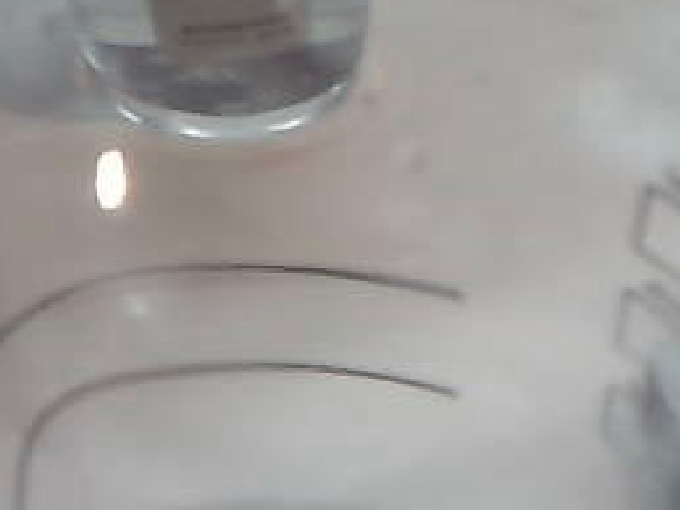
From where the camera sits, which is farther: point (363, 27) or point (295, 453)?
point (363, 27)

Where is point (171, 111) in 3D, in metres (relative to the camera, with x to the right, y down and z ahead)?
(-0.040, -0.034, 0.294)

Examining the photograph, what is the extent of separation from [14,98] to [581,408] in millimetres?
153

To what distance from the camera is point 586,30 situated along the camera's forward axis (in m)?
0.33

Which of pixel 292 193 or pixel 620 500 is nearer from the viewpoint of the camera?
pixel 620 500

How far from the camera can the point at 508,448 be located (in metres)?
0.23

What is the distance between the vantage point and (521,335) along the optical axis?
0.25 m

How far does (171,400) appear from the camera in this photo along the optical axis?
238mm

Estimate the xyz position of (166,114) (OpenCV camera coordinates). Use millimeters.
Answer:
(-41, -34, 293)

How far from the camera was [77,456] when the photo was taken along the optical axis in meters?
0.23

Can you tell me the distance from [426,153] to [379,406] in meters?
0.07

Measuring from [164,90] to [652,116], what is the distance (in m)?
0.12

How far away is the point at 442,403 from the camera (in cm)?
23.9

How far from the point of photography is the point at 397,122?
0.29 meters

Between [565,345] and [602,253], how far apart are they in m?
0.03

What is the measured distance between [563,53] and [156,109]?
107mm

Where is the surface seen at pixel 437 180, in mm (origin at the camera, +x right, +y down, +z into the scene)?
(23, -18, 277)

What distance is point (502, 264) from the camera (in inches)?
10.28

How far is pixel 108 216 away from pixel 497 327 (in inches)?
3.43

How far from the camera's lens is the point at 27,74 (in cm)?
30.4

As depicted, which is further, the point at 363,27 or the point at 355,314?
the point at 363,27
